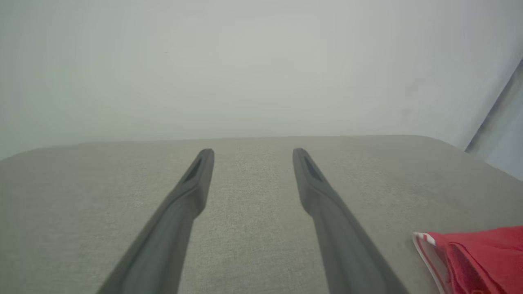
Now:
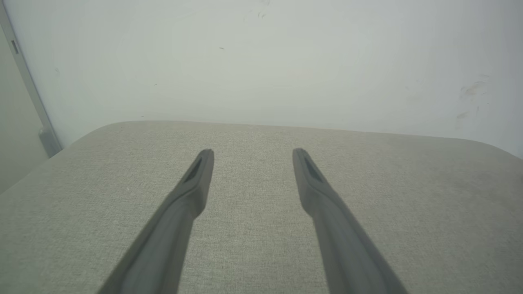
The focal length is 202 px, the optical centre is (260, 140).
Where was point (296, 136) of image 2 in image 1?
[246, 150]
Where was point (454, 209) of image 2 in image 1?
[412, 221]
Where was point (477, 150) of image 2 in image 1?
[425, 148]
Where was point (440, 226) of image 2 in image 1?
[401, 245]
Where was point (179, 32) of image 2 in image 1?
[101, 34]
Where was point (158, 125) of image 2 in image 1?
[77, 151]
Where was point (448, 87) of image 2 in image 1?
[394, 86]
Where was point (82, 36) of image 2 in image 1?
out of view
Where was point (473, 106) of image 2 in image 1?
[417, 103]
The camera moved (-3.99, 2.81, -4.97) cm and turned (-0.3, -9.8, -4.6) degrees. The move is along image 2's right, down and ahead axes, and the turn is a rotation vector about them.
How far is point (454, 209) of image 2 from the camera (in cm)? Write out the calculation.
Match in image 1: (412, 221)
Lens distortion: too large to triangulate
Depth ≈ 28.5 cm
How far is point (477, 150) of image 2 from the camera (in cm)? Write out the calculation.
Match in image 1: (425, 148)
Lens distortion: too large to triangulate
Depth ≈ 45.7 cm
